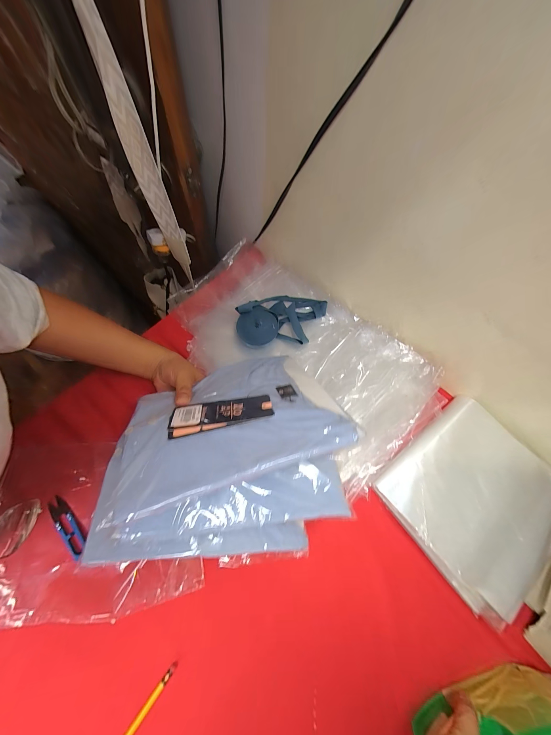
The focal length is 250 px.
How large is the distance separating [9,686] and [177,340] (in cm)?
53.8

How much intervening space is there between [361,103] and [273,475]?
43.6 centimetres

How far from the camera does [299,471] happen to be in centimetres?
30.4

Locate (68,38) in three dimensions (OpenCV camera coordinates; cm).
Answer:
(-22.3, -35.4, 26.7)

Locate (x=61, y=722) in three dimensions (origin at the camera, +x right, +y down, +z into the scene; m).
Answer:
(-0.276, 0.457, 0.319)

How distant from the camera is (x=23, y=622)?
1.043ft

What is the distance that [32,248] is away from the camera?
2.713ft

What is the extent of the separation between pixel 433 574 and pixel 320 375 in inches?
13.28

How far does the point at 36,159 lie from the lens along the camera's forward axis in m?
0.73

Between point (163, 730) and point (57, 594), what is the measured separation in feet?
0.73

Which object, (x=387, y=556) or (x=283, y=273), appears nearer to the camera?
(x=387, y=556)

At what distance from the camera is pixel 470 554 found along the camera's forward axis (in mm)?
361

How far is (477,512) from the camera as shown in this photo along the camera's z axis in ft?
1.25

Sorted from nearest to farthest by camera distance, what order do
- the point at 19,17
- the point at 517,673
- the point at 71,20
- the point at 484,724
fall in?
the point at 71,20 < the point at 484,724 < the point at 517,673 < the point at 19,17

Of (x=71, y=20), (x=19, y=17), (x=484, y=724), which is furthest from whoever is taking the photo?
(x=19, y=17)

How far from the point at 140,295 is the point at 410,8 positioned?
1.55 meters

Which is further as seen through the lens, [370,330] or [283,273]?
[283,273]

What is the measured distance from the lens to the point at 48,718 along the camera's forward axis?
32.1 cm

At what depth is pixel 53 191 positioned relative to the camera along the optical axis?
84.7cm

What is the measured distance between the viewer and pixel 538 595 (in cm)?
34.8

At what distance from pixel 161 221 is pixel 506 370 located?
619 millimetres

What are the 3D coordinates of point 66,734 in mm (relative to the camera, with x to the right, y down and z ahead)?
(-263, 462, 312)
